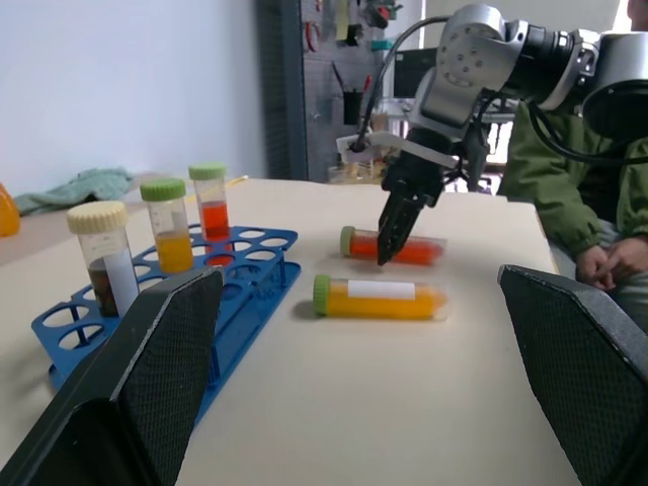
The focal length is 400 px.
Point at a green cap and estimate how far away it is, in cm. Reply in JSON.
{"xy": [160, 189], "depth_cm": 30.4}
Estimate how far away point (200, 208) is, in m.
0.39
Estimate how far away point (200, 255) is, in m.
0.36
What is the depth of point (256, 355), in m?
0.30
